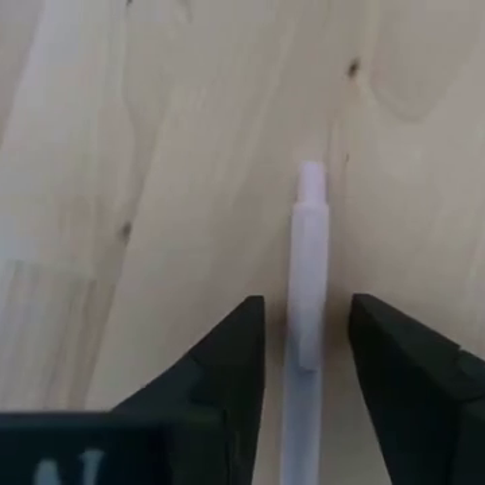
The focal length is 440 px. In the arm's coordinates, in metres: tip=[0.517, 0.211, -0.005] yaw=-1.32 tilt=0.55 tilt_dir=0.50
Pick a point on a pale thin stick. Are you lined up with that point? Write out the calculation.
Pale thin stick: pixel (309, 264)
Spot straight below the gripper: (316, 317)
Gap right in the picture: about -0.001 m
Gap up in the picture: about 0.013 m
Picture right, in the arm's axes = (cos(yaw), sin(yaw)) = (cos(-1.32), sin(-1.32)) = (0.248, -0.969)
Picture up, in the arm's axes = (-sin(yaw), cos(yaw)) = (0.969, 0.248)
Move = gap right * picture right + gap up * picture up = -0.001 * (0.248, -0.969) + 0.013 * (0.969, 0.248) = (0.012, 0.004) m
Target = tip + move = (0.517, 0.211) + (0.012, 0.004) = (0.529, 0.215) m
Distance to move = sqrt(0.012^2 + 0.004^2) = 0.013 m
Lined up (within 0.02 m)? 0.013 < 0.02, so yes
